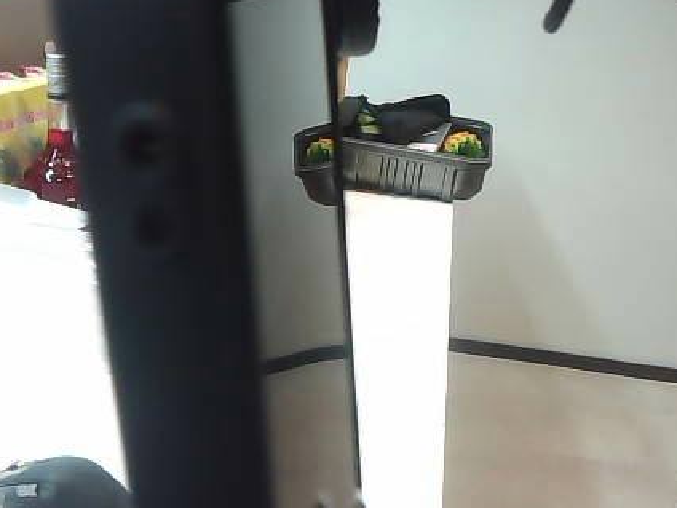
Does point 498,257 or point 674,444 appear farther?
point 498,257

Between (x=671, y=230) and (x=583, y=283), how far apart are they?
11.91 inches

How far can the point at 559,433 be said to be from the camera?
2.011 m

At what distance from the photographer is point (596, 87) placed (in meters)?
2.034

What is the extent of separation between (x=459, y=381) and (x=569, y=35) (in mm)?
1075

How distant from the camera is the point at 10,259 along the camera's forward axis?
76.7 centimetres

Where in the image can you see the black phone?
[162, 257]

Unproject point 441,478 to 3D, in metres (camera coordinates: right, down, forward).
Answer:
(0.092, 0.201, 0.648)

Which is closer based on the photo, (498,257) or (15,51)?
(15,51)

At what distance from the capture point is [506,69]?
6.786 ft

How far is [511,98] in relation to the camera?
2.095 m

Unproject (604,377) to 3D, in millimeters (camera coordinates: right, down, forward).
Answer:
(864, 403, 2322)

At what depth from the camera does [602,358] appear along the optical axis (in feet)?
7.562

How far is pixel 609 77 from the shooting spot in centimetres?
201.8

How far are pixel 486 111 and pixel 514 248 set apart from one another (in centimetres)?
44.1

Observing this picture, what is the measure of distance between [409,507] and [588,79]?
5.649ft

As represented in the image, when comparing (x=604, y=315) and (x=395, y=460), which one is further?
(x=604, y=315)

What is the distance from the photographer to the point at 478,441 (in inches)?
76.56
